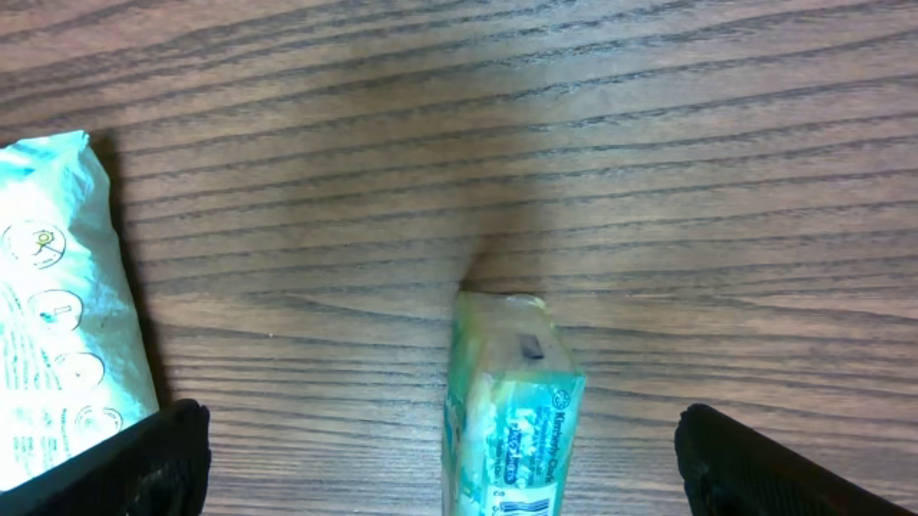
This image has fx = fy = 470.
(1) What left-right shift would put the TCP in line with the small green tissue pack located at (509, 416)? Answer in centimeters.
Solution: right by 1.1 centimetres
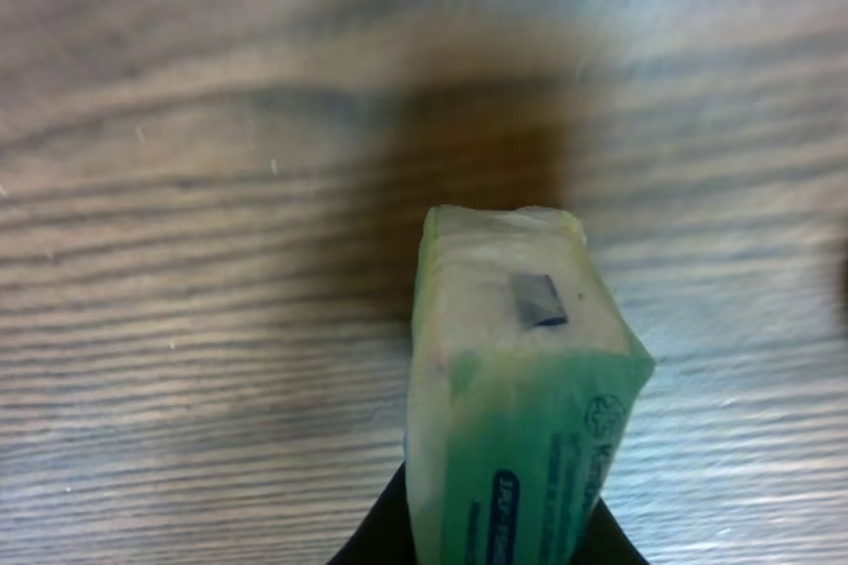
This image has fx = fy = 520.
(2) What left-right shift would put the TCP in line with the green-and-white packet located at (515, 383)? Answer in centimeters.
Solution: right by 0.5 centimetres
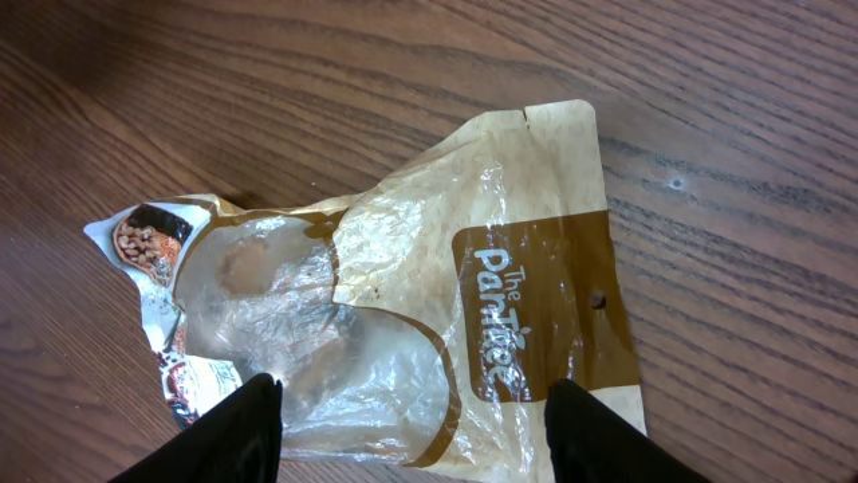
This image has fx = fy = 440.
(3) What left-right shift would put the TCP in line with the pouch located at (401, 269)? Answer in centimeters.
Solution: left by 0.9 centimetres
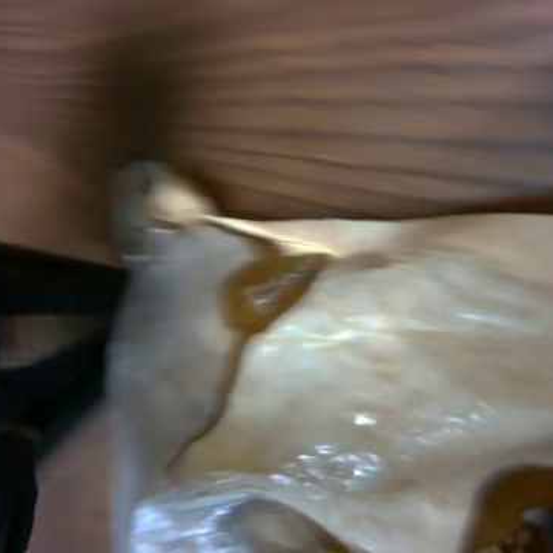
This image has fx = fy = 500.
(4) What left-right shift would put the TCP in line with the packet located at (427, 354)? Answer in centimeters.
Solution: right by 2.8 centimetres
